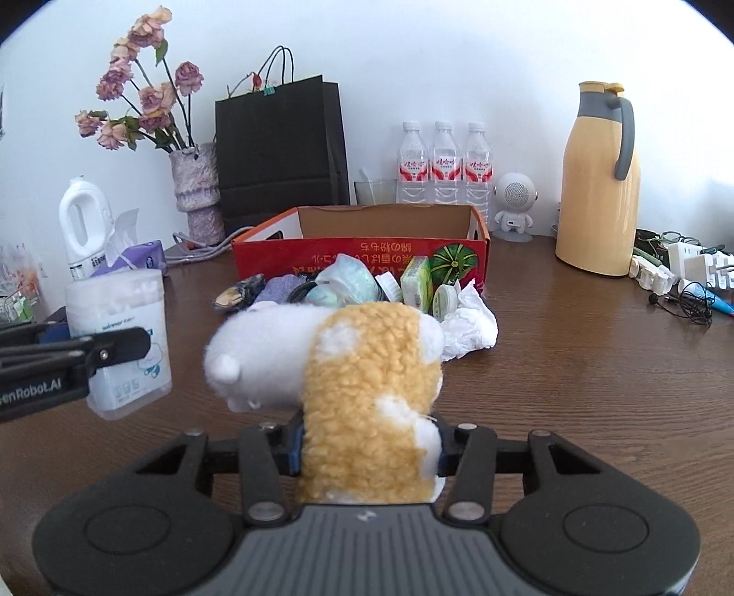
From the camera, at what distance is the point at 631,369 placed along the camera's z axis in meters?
0.25

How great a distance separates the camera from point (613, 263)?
0.43m

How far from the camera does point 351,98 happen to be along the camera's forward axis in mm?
585

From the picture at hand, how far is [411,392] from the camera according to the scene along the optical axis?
4.13 inches

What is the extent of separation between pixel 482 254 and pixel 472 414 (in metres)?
0.20

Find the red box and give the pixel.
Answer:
(358,252)

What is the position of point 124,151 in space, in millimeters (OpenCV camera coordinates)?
(-699, -504, 688)

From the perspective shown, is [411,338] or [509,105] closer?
[411,338]

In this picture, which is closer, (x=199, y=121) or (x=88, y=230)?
(x=88, y=230)

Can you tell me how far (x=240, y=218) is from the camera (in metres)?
0.66

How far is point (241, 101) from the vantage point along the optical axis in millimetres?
537

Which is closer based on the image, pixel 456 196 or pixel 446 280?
pixel 446 280

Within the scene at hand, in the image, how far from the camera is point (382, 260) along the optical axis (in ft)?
1.30

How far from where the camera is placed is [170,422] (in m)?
0.24

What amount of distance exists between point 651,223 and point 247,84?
3.158 feet

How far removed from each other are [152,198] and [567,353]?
990 millimetres

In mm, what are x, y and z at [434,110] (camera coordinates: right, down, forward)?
(129, -433, 570)

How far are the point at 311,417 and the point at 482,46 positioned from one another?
738mm
